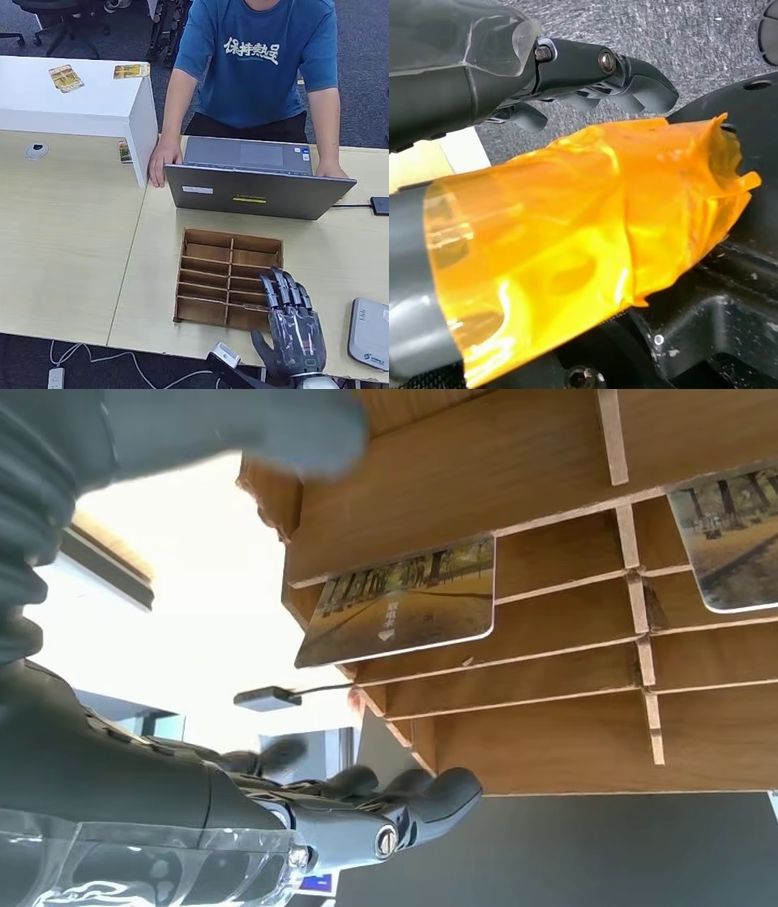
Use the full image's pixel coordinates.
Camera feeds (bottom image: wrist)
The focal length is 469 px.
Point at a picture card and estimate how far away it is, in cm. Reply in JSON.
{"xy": [399, 600], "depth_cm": 13.2}
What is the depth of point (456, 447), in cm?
14.7
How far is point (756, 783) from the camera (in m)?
0.182
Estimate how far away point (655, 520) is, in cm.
13.3
